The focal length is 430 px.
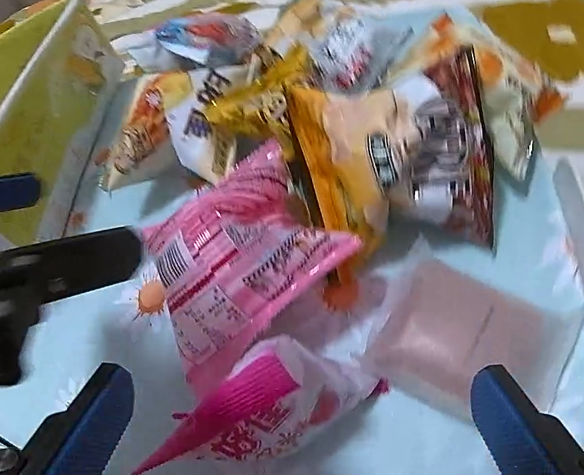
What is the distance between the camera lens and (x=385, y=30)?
297 millimetres

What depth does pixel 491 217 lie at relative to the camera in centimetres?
22.4

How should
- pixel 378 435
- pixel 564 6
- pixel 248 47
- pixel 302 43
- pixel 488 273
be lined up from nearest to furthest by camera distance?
pixel 378 435 → pixel 488 273 → pixel 302 43 → pixel 248 47 → pixel 564 6

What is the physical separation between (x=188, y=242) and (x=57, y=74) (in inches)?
10.14

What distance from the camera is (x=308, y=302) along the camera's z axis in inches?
9.76

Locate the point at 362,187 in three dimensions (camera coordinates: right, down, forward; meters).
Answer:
(0.035, -0.025, 0.209)

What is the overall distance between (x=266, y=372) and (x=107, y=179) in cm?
21.4

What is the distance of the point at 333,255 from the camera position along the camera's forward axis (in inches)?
7.90

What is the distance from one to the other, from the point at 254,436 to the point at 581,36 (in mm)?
737

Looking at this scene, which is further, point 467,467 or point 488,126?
point 488,126

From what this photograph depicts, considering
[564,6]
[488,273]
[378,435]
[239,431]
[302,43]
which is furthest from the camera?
[564,6]

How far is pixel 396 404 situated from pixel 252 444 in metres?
0.08

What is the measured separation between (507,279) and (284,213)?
13.2 centimetres

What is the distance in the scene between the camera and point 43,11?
15.22 inches

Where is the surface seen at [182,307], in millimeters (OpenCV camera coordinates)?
(-55, 35, 206)

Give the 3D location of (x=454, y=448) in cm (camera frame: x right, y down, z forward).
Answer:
(8.0, 10.3, 18.0)

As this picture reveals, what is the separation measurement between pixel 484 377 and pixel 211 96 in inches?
9.45

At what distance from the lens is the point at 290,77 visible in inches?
10.10

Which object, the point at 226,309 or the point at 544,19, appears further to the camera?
the point at 544,19

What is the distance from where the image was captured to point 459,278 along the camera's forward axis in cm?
20.8

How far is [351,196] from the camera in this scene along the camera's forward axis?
0.21 metres

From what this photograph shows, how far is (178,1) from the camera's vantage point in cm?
92.4
